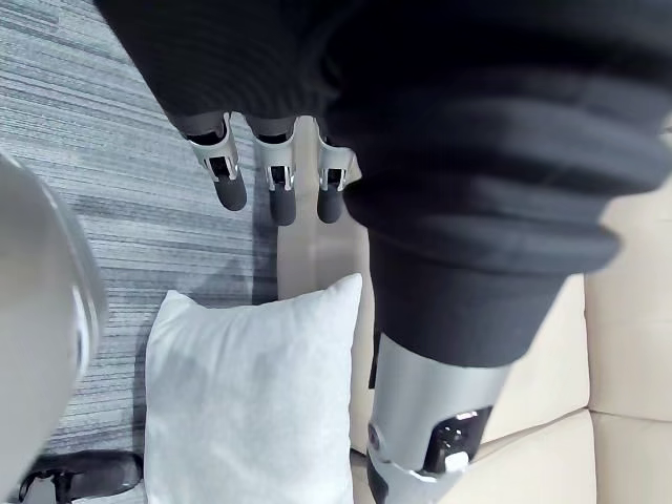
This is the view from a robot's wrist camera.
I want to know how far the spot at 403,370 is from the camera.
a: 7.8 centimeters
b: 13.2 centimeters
a
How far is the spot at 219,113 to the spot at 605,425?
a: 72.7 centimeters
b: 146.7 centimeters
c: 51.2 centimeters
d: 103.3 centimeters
d
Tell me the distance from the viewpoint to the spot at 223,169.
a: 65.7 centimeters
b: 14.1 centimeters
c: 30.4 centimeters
b
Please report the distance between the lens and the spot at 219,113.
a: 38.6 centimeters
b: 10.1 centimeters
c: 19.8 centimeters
b
